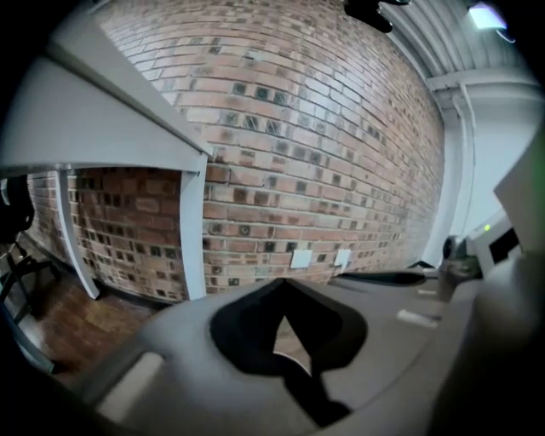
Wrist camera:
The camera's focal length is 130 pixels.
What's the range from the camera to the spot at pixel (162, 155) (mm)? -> ~113 mm.
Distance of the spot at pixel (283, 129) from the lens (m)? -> ~0.376 m.
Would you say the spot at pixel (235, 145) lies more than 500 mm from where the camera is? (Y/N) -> N.
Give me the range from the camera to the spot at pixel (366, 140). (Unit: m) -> ~0.463 m.
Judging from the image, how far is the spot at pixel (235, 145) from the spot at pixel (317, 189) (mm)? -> ~322 mm.
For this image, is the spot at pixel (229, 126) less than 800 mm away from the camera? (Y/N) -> Y.
